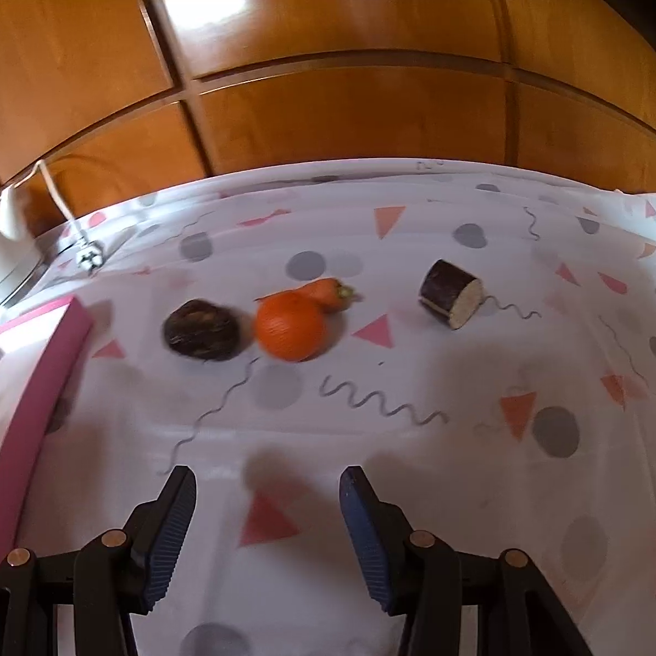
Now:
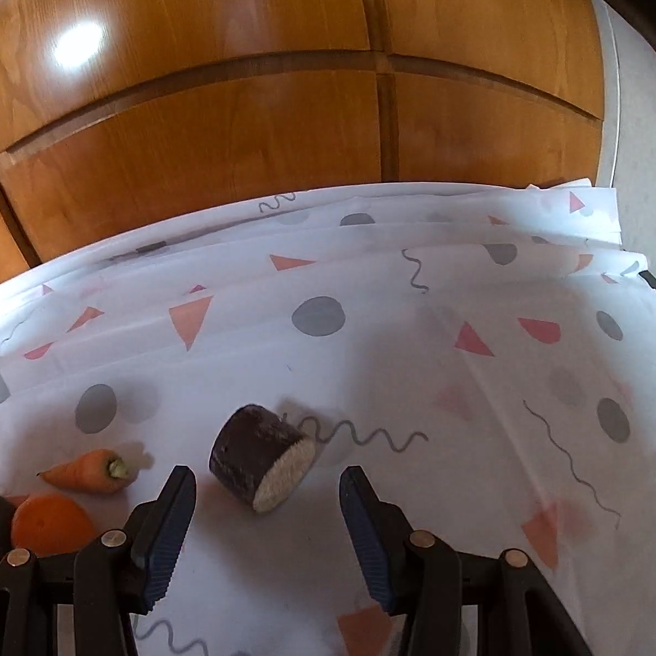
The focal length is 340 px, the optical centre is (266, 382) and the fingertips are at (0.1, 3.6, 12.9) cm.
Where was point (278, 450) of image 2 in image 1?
[465, 282]
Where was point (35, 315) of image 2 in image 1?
[222, 209]
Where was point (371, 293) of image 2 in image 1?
[503, 231]
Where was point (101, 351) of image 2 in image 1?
[312, 229]
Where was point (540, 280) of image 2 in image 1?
[616, 255]
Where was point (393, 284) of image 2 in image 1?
[517, 229]
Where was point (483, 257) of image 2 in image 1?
[576, 226]
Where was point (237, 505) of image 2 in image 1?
[435, 321]
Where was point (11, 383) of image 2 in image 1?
[215, 245]
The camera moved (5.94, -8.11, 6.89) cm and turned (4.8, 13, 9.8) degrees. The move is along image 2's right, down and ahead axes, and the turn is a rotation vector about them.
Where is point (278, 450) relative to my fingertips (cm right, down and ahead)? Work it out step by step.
In image 1: (465, 282)
Lens distortion: too large to triangulate
Estimated depth ~ 11.4 cm
Right of the camera = (x - centre x) * depth / focal length = (278 - 266) * 11.4 / 340 = 0.4 cm
Down from the camera = (y - centre y) * depth / focal length = (450 - 382) * 11.4 / 340 = 2.3 cm
From the fingertips = (right, down, depth) - fingertips = (0.4, 2.3, 11.4) - (0.1, 3.6, 12.9) = (0.3, -1.3, -1.5) cm
Between the fingers? maybe
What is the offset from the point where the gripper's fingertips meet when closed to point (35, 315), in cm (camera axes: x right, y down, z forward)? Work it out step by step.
In image 1: (222, 209)
Lens distortion: too large to triangulate
Estimated depth ~ 25.5 cm
Right of the camera ~ -21.2 cm
Down from the camera ~ -6.2 cm
From the fingertips = (right, down, depth) - fingertips = (-21.2, -6.2, 25.5) - (0.1, 3.6, 12.9) = (-21.3, -9.8, 12.6) cm
Between the fingers? no
